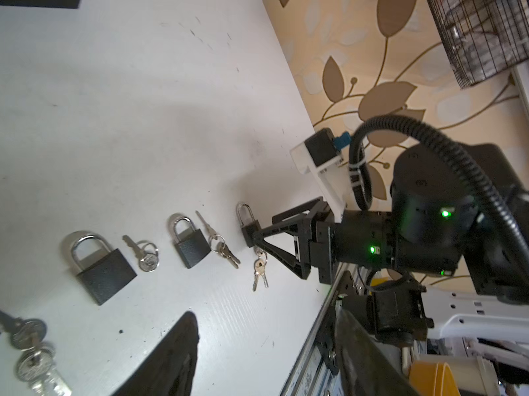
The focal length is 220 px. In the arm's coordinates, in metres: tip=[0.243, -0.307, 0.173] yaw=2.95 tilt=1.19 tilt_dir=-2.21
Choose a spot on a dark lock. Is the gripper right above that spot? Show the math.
Dark lock: at (104, 278)
Where the gripper would land: (127, 331)
Gap right in the image ~ -0.031 m
Gap up in the image ~ 0.034 m
Image right, in the arm's axes = (cos(yaw), sin(yaw)) = (cos(2.95), sin(2.95)) = (-0.982, 0.190)
Image up, in the arm's axes = (-sin(yaw), cos(yaw)) = (-0.190, -0.982)
Move = gap right * image right + gap up * image up = -0.031 * (-0.982, 0.190) + 0.034 * (-0.190, -0.982) = (0.024, -0.039) m
Goal = tip + move = (0.243, -0.307) + (0.024, -0.039) = (0.267, -0.346) m
Length of the move = sqrt(0.024**2 + (-0.039)**2) = 0.046 m
Lined up (within 0.02 m)? 0.046 >= 0.02, so no
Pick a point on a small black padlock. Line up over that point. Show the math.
Small black padlock: at (193, 246)
Where the gripper would land: (127, 331)
Gap right in the image ~ 0.038 m
Gap up in the image ~ 0.075 m
Image right, in the arm's axes = (cos(yaw), sin(yaw)) = (cos(2.95), sin(2.95)) = (-0.982, 0.190)
Image up, in the arm's axes = (-sin(yaw), cos(yaw)) = (-0.190, -0.982)
Move = gap right * image right + gap up * image up = 0.038 * (-0.982, 0.190) + 0.075 * (-0.190, -0.982) = (-0.052, -0.066) m
Goal = tip + move = (0.243, -0.307) + (-0.052, -0.066) = (0.191, -0.373) m
Length of the move = sqrt((-0.052)**2 + (-0.066)**2) = 0.084 m
Lined up already (within 0.02 m)? 0.084 >= 0.02, so no
